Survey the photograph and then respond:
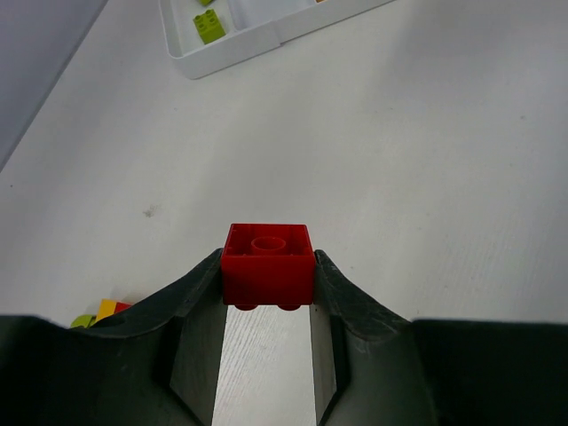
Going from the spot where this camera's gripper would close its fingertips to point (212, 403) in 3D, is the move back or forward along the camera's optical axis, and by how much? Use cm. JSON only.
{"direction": "back", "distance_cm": 3.4}

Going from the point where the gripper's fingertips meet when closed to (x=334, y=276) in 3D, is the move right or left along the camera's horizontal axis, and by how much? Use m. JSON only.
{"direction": "right", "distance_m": 0.023}

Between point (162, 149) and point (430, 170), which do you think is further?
point (162, 149)

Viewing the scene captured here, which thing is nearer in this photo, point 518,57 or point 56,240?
point 518,57

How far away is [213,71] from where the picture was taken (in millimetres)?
447

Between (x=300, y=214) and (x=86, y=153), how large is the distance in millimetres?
307

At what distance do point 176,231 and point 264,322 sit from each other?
0.147 metres

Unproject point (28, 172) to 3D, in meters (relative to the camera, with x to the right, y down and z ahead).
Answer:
(-0.350, -0.064, 0.477)

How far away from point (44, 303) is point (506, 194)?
0.526m

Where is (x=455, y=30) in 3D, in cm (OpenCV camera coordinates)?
(20.0, -21.5, 39.1)

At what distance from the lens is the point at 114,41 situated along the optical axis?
0.509 meters

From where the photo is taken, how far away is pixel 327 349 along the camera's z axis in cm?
8.5

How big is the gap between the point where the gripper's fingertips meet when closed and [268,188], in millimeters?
246

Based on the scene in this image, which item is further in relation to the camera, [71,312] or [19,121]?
[19,121]

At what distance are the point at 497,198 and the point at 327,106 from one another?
0.203 meters

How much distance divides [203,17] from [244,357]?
42.4 centimetres

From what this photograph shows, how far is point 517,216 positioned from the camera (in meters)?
0.326

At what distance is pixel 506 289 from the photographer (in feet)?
1.025

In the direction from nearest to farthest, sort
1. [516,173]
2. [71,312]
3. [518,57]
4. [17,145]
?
1. [516,173]
2. [518,57]
3. [71,312]
4. [17,145]

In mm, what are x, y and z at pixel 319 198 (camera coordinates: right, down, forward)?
(42, -22, 374)

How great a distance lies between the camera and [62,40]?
0.522 meters

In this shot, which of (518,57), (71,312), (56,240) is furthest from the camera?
(56,240)

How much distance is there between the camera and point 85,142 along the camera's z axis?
1.536ft

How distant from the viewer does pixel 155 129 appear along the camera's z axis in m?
0.447

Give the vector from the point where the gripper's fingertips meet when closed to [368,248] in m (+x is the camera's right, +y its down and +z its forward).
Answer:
(0.094, 0.013, 0.199)

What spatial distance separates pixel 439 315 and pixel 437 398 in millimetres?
323

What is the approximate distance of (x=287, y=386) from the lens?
1.087 feet
